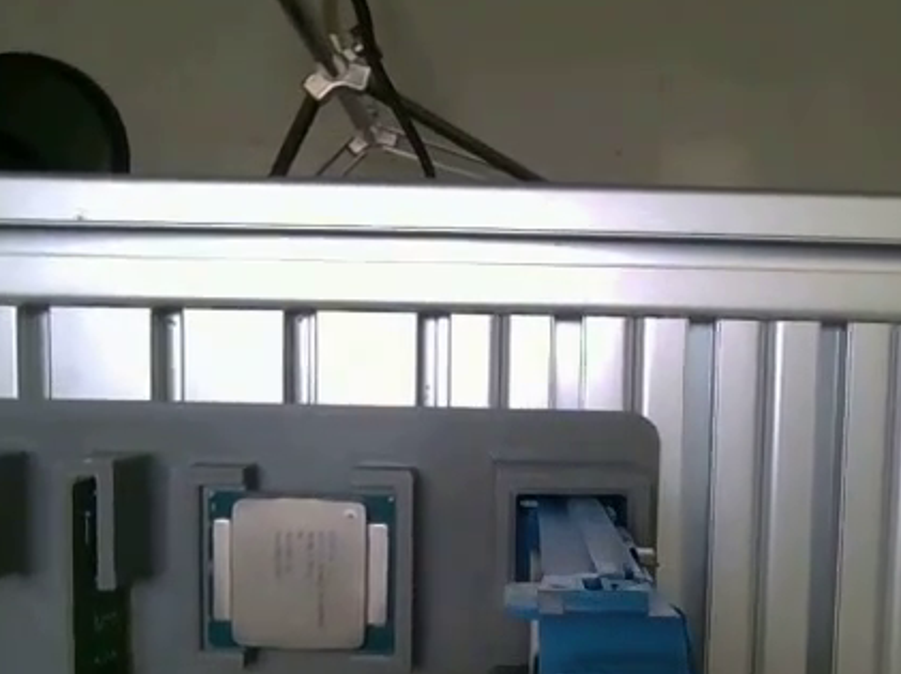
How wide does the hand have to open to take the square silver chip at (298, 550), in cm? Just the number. 3.8
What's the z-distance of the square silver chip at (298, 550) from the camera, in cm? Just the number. 23.2
